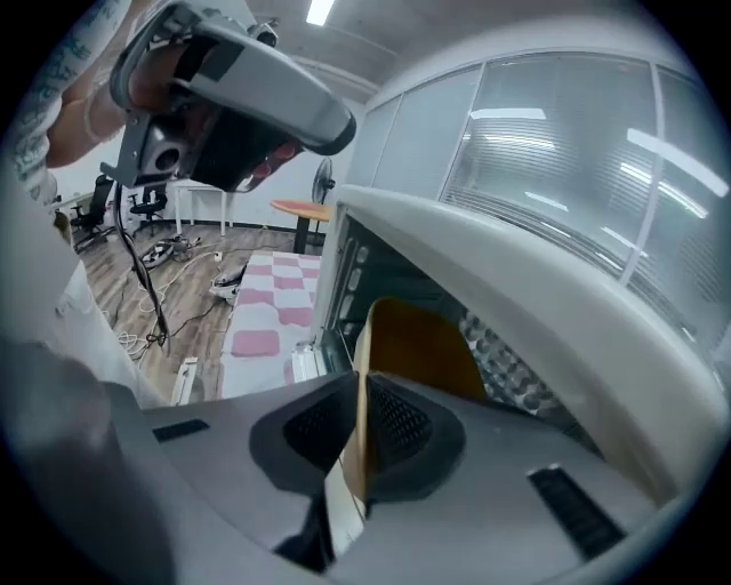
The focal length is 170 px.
### Kindly provide the distance between the surface at <214, 201> and the surface at <472, 344>.
They're about 3.54 m apart.

### Which is the more faraway one, the surface at <472, 344> or the surface at <432, 230>?
The surface at <472, 344>.

### So how far away from us is the surface at <300, 185> in this picture?
About 2.56 m from the camera.

### In the actual world, the surface at <432, 230> is how far from the surface at <281, 211>?
Approximately 3.30 m.

